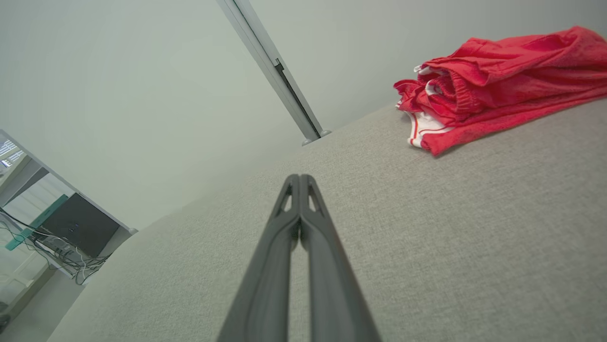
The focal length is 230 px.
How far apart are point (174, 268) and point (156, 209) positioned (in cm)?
80.2

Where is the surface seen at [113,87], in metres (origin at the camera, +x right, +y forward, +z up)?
(-0.602, 0.715, 0.256)

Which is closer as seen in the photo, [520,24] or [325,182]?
[325,182]

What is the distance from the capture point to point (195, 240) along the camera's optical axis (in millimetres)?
396

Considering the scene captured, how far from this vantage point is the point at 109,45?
64.6 centimetres

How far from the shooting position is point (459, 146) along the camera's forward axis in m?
0.254

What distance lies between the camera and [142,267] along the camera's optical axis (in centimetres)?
42.8

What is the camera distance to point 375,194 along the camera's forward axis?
264mm

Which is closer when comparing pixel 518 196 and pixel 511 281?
pixel 511 281

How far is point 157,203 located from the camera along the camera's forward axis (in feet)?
3.284

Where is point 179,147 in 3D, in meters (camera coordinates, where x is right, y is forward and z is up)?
(-0.443, 0.830, 0.076)

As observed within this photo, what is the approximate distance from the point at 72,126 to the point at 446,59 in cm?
113.1

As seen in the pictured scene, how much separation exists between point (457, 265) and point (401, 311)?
2.18 inches

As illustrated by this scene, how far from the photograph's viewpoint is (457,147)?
0.836 ft

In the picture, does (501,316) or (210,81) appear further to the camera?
(210,81)

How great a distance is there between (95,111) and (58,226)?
149.2 centimetres

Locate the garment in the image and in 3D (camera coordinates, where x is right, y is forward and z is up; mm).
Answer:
(498, 80), at (194, 222, 86)

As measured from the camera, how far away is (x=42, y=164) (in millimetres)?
900
